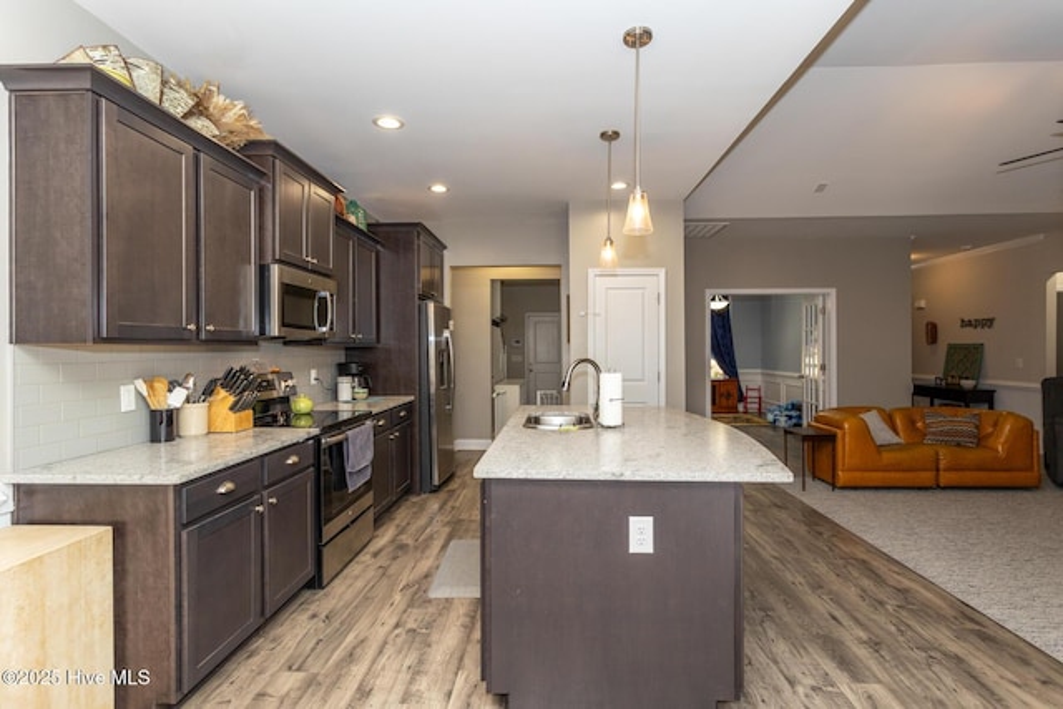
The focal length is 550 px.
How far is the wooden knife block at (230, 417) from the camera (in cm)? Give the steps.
Edges: (218, 387), (218, 433)
Real size ≈ 23.4 cm
Apparent size = 433 - 387 = 46 px
Distance = focal length × real size / apparent size = 550 × 23.4 / 46 = 279.8 cm
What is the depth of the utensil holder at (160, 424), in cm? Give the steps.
Edges: (162, 409), (162, 443)
Real size ≈ 15.4 cm
Apparent size = 443 - 409 = 34 px
Distance = focal length × real size / apparent size = 550 × 15.4 / 34 = 249.1 cm
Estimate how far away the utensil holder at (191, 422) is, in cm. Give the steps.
Edges: (193, 402), (193, 436)
Real size ≈ 16.4 cm
Apparent size = 436 - 402 = 34 px
Distance = focal length × real size / apparent size = 550 × 16.4 / 34 = 265.3 cm
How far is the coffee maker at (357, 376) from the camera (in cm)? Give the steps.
Edges: (337, 376), (370, 376)
Real size ≈ 28.6 cm
Apparent size = 370 - 337 = 33 px
Distance = focal length × real size / apparent size = 550 × 28.6 / 33 = 476.7 cm
